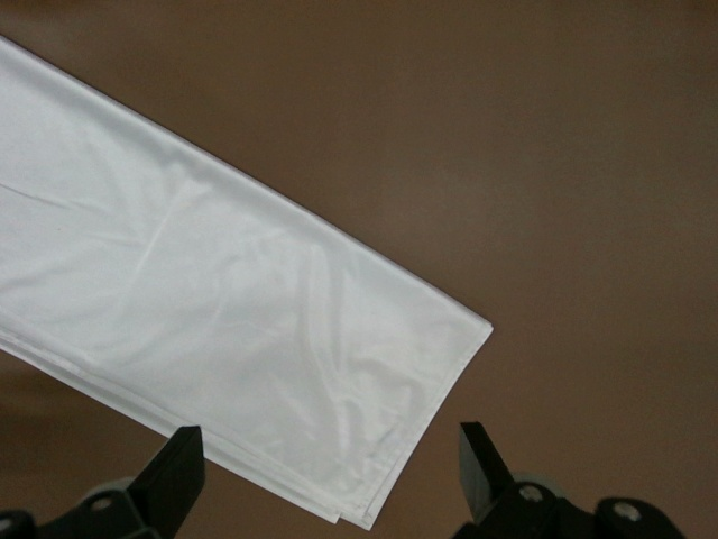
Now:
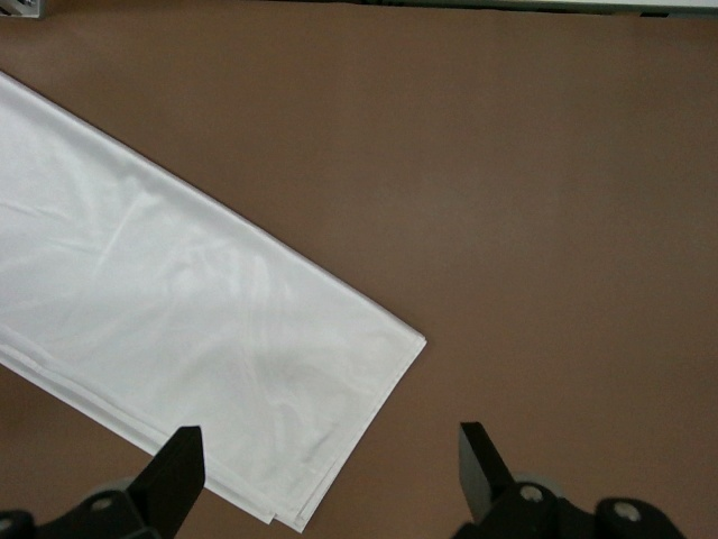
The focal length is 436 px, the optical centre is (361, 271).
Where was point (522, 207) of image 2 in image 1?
[583, 188]
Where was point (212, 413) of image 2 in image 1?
[271, 412]
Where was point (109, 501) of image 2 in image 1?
on the gripper
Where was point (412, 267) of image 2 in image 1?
[475, 253]
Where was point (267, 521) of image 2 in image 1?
[333, 521]
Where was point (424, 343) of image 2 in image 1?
[491, 329]
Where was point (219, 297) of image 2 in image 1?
[275, 289]
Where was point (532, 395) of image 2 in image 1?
[595, 378]
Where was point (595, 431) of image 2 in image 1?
[657, 411]
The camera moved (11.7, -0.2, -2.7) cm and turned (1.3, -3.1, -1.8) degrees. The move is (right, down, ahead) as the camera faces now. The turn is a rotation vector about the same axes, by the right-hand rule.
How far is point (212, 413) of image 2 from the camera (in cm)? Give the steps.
Match in image 1: (271, 412)
Lens distortion: small
Without the rotation = (271, 412) rotated by (-1.3, 3.1, 1.8) degrees = (290, 419)
Disparity in x = 290 - 212 = 78 px
Pixels from centre = 290 - 361 = -71 px
Depth = (focal length × move right - pixels from centre × move ahead) / disparity = (436 × 11.7 - (-71) × (-2.7)) / 78 = (5101.2 - 191.7) / 78 = 4909.5 / 78 = 62.9 cm
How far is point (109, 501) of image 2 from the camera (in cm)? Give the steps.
Match in image 1: it moves with the camera, so can't triangulate
Depth ≈ 10.3 cm
